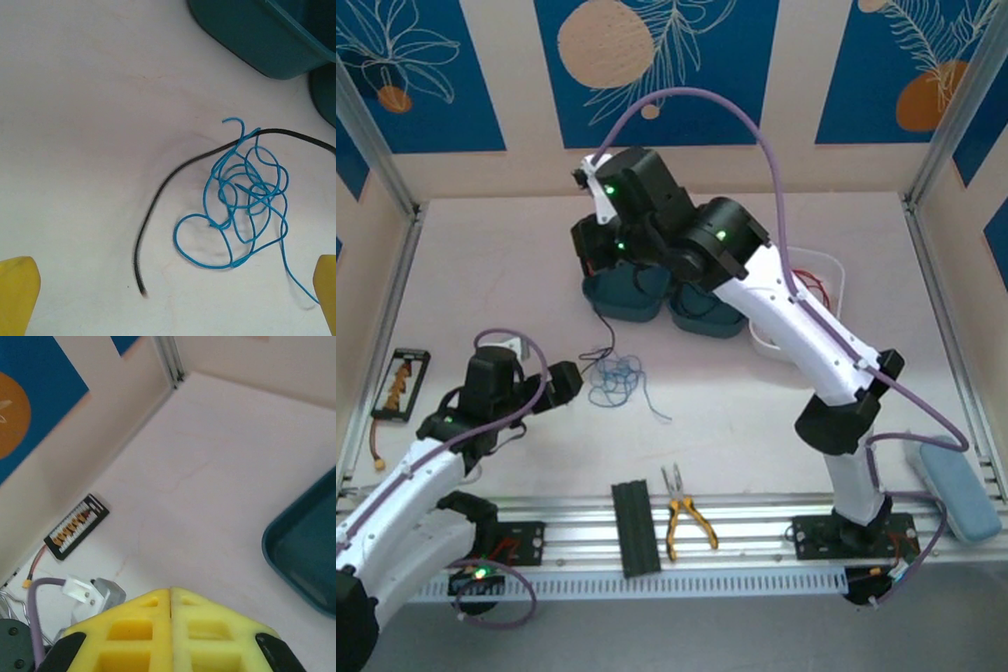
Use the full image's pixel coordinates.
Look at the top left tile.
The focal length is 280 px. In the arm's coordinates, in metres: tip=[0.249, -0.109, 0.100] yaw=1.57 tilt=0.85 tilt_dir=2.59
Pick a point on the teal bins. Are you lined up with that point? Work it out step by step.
Teal bins: pixel (276, 42)
Going straight down, the gripper lands at: (102, 255)
Error right in the image ≈ 0.117 m
Error up in the image ≈ 0.160 m
Image right, in the arm's axes = (cos(yaw), sin(yaw)) = (cos(1.57), sin(1.57)) = (0.001, 1.000)
Image up, in the arm's axes = (-sin(yaw), cos(yaw)) = (-1.000, 0.001)
Move = error right · image right + error up · image up = 0.117 · (0.001, 1.000) + 0.160 · (-1.000, 0.001) = (-0.160, 0.117) m
New position = tip + move = (0.249, -0.109) + (-0.160, 0.117) = (0.089, 0.008) m
Length of the move = √((-0.160)² + 0.117²) = 0.198 m
Lined up (within 0.02 m)? 0.198 ≥ 0.02, so no
